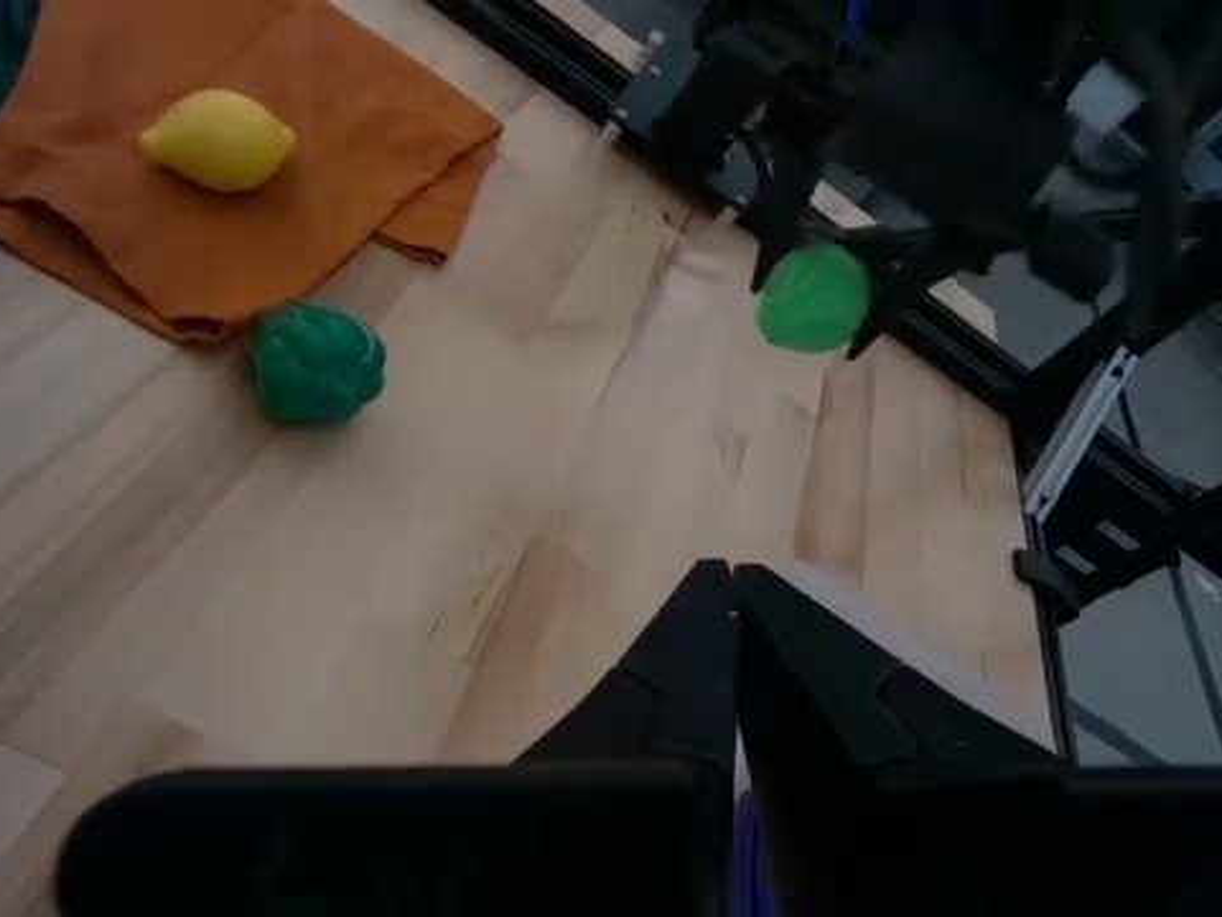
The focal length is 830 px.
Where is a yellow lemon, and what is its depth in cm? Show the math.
Pixel: (220, 138)
Edges: (195, 182), (242, 95)
Apparent size = sqrt((242 - 195)^2 + (182 - 95)^2) = 99 px
True size ≈ 4.5 cm
Distance = focal length * true size / apparent size = 830 * 4.5 / 99 = 37.7 cm
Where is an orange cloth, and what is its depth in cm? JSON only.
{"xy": [189, 255], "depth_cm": 34.7}
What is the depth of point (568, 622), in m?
0.352
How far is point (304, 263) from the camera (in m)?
0.376
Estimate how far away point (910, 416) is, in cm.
62.3
